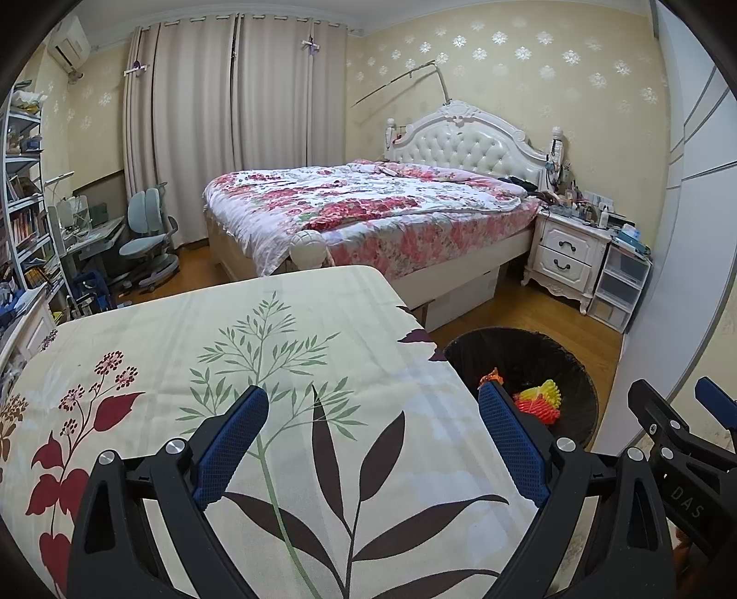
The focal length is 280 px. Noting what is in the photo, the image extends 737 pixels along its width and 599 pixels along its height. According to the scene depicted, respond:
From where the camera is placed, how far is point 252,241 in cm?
73.8

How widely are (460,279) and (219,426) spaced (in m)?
1.275

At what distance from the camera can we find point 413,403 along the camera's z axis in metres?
0.256

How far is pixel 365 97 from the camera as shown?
108.32 inches

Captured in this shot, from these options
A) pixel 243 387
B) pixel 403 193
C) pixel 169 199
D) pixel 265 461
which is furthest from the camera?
pixel 169 199

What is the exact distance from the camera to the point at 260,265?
0.722 meters

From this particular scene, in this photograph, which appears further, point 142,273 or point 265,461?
point 142,273

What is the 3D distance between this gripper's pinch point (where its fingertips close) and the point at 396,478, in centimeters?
11.5

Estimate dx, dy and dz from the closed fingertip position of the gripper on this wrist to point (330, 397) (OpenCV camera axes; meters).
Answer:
(-0.037, 0.048, 0.128)

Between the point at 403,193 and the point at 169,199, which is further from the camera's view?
the point at 169,199

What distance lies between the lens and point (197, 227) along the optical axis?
2.404m

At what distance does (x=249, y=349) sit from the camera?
1.025ft

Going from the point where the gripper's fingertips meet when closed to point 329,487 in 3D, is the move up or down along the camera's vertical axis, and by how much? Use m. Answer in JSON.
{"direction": "down", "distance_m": 0.099}

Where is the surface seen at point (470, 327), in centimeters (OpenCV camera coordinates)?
(52.2, 9.2, 140.9)

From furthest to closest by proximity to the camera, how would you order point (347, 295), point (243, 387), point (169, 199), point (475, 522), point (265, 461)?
1. point (169, 199)
2. point (347, 295)
3. point (243, 387)
4. point (265, 461)
5. point (475, 522)

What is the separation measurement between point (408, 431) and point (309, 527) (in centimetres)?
11.8

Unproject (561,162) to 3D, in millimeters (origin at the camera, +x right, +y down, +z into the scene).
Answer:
(1423, -1097, 1531)

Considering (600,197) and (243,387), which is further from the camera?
(600,197)

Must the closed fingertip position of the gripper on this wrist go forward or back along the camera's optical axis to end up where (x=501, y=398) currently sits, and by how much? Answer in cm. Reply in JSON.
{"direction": "back", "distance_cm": 3.7}

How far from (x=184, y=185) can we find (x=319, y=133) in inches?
62.97

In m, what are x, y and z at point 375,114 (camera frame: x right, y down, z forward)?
(0.059, -2.321, 2.780)

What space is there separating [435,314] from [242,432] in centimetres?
128.1

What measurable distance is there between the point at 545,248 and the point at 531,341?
1.502 metres

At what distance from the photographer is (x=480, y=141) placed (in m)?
1.960

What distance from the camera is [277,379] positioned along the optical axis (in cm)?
27.3

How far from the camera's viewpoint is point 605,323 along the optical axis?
1.406 metres

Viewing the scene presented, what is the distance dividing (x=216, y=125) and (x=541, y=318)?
124.79 inches
